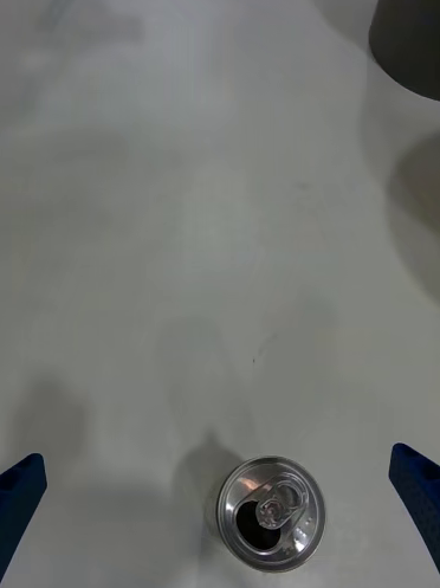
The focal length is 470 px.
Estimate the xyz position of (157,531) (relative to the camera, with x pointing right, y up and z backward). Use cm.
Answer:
(-4.0, -15.4, -28.9)

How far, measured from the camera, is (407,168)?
1.447ft

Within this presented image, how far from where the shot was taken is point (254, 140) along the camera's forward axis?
1.429ft

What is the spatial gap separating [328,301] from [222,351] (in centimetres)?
9.6

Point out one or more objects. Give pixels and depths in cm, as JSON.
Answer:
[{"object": "can", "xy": [269, 515], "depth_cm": 21.0}, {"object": "gray bin", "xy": [439, 20], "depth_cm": 42.4}]

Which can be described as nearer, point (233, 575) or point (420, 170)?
point (233, 575)

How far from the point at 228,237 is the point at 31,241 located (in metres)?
0.16

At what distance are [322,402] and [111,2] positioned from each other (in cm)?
44.6

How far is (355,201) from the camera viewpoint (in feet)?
1.37

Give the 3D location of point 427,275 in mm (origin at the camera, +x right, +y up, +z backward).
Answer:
(175, 16, -394)

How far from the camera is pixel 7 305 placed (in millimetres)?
344

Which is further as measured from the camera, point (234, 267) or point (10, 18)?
point (10, 18)

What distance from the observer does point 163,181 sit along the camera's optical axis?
0.41 meters

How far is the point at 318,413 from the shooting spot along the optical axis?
33.4 cm

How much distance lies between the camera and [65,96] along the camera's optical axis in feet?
1.42

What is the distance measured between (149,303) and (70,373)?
0.08 meters

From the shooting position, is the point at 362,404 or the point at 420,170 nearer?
the point at 362,404

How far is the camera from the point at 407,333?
37.0 centimetres
